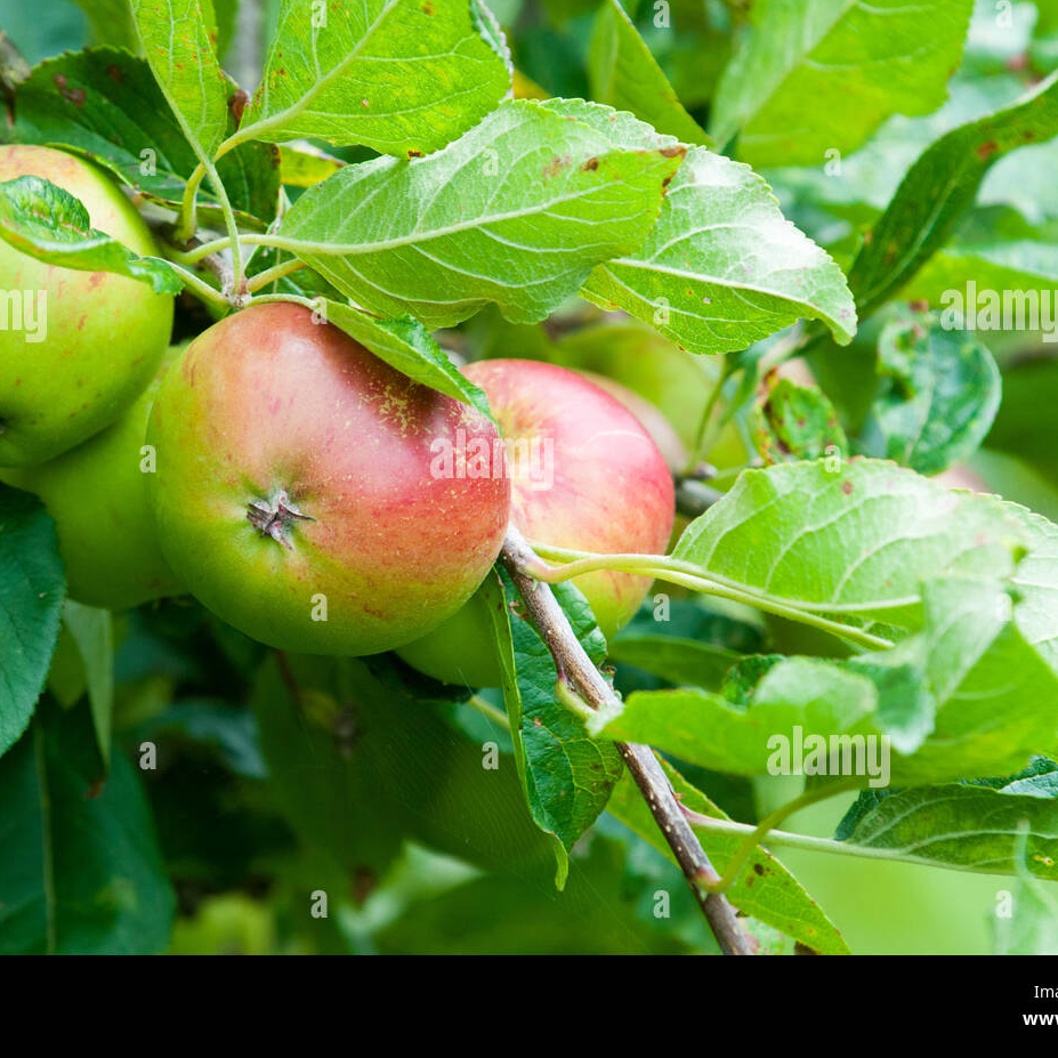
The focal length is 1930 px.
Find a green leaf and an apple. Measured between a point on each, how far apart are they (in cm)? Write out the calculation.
Green leaf: pixel (958, 534), depth ≈ 34.9 cm
Apple: pixel (318, 487), depth ≈ 35.5 cm
Gap in the image plane ≈ 11.6 cm
Depth gap = 35.5 − 34.9 = 0.6 cm
Total distance = √(gap in the image plane² + depth gap²) = √(11.6² + 0.6²) = 11.6 cm
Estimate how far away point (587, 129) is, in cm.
33.8
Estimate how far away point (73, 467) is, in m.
0.41
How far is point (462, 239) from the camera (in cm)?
35.1
